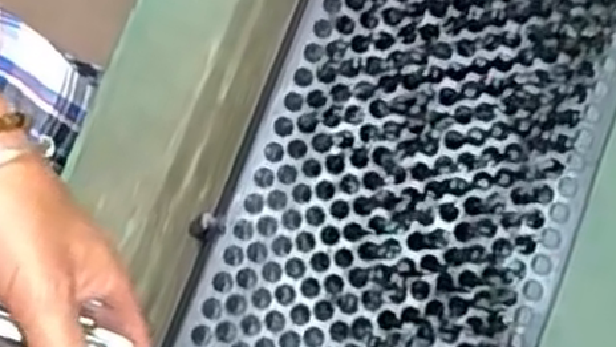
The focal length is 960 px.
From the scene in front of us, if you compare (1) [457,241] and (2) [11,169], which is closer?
(2) [11,169]

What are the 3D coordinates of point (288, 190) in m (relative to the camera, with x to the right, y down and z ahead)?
(-0.009, 0.007, 0.416)

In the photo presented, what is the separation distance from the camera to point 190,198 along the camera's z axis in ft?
1.556

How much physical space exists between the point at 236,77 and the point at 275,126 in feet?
0.268

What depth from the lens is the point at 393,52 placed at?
427 millimetres

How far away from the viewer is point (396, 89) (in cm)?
42.6

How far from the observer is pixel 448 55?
432mm

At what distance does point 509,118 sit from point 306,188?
0.305 ft

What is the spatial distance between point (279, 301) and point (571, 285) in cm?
16.6

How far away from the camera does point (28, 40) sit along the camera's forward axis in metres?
0.524

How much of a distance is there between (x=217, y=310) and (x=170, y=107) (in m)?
0.121

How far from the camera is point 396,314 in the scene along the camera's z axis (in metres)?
0.420

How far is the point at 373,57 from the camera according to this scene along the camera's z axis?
0.425 metres

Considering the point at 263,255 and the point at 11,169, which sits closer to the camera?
the point at 11,169

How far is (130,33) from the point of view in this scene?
1.574 ft

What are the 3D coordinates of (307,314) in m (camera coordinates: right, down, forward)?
(-0.001, 0.058, 0.411)

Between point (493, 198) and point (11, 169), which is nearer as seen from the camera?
point (11, 169)

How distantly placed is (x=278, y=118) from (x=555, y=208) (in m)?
0.125

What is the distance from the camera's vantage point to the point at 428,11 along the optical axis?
0.430 meters

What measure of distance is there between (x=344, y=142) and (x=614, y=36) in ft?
0.428

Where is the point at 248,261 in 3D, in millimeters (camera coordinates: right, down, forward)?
(-25, 37, 410)
